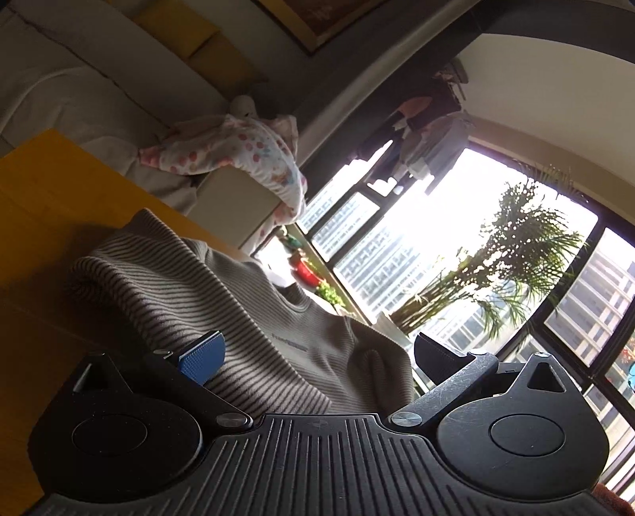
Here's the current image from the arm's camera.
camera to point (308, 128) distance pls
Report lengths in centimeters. Approx. 113.6 cm
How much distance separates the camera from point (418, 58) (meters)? Approx. 1.305 m
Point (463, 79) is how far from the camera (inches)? Approx. 81.6 in
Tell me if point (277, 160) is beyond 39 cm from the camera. Yes
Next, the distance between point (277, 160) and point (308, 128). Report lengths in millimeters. Approx. 425 mm
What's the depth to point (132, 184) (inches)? Approx. 12.4 in
